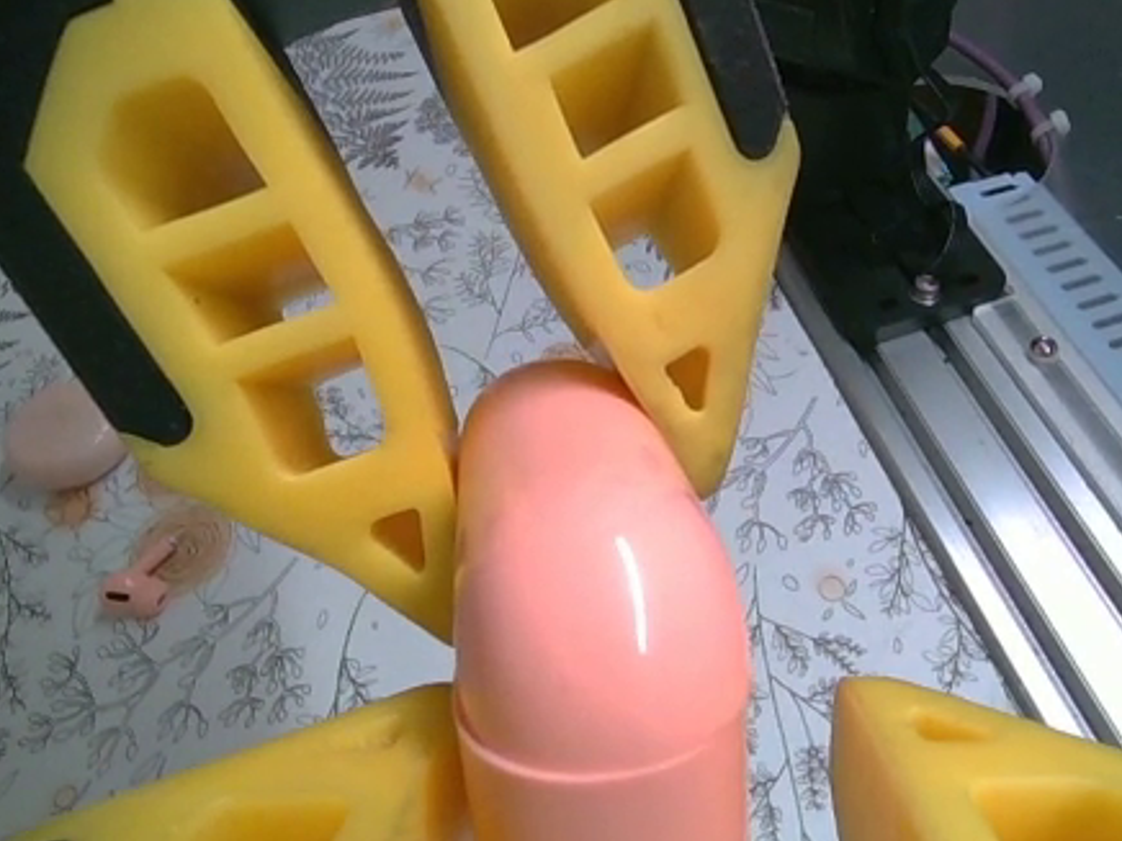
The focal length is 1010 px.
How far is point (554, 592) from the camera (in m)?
0.068
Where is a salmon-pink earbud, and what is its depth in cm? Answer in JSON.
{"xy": [132, 590], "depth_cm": 34.9}
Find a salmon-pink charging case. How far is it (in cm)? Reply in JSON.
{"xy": [600, 633], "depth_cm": 6.7}
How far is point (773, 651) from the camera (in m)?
0.324
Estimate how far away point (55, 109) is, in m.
0.076
